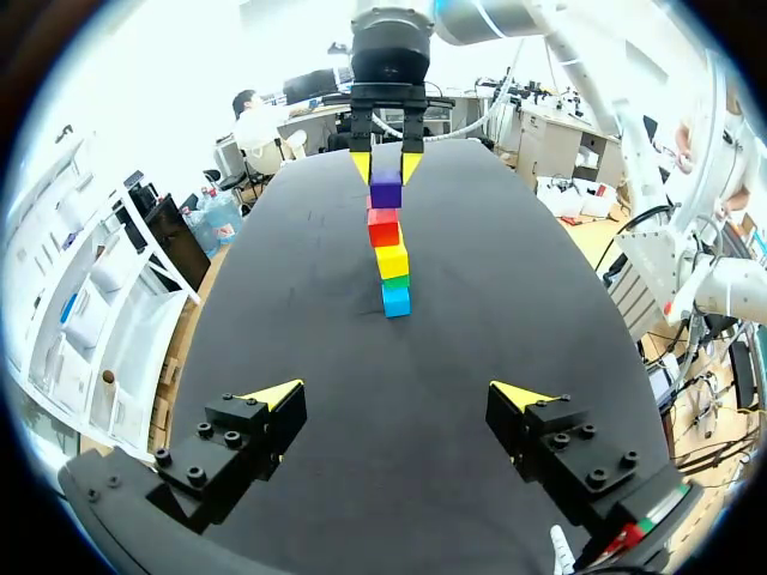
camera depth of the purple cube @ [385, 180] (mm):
229
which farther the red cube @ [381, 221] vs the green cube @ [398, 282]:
green cube
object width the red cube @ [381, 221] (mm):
30
